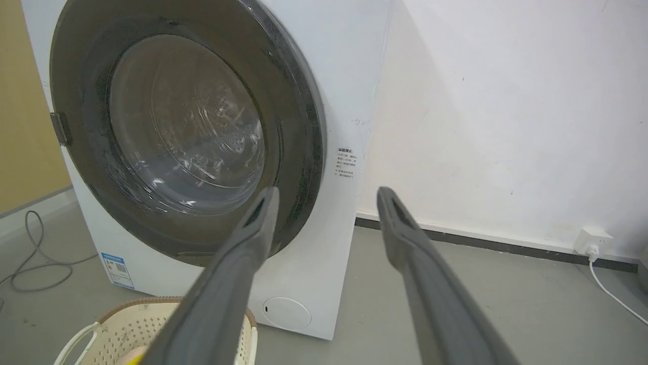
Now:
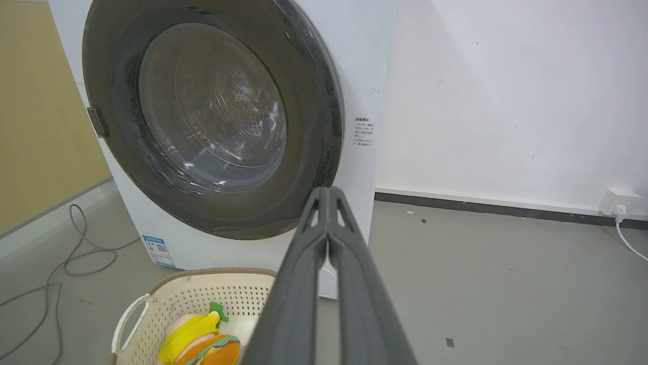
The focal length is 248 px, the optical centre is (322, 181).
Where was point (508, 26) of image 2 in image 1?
[491, 66]
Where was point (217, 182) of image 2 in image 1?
[187, 202]
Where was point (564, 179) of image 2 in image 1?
[540, 216]
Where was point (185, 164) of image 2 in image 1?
[153, 181]
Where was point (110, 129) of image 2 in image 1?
[74, 138]
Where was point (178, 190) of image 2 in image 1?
[143, 208]
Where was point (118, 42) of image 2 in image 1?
[90, 47]
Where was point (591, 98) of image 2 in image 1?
[567, 139]
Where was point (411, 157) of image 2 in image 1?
[393, 185]
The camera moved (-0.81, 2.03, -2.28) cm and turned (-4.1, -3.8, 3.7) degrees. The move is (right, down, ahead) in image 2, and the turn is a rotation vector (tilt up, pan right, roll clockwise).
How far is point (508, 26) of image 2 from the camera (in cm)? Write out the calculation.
In image 1: (491, 66)
Lens distortion: too large to triangulate
Depth by eye ~ 67.5 cm
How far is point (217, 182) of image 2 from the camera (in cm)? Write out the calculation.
In image 1: (187, 202)
Lens distortion: small
With the camera's turn undone = (187, 202) rotated by (4.1, 3.8, -3.7) degrees = (209, 192)
Parallax in y = 192 - 182 = 10 px
Pixels from centre = 192 - 181 = 11 px
Depth = (focal length * move down - pixels from centre * move ahead) / parallax = (248 * 2.03 - 11 * (-2.28)) / 10 = (503.44 - (-25.08)) / 10 = 528.52 / 10 = 52.9 cm
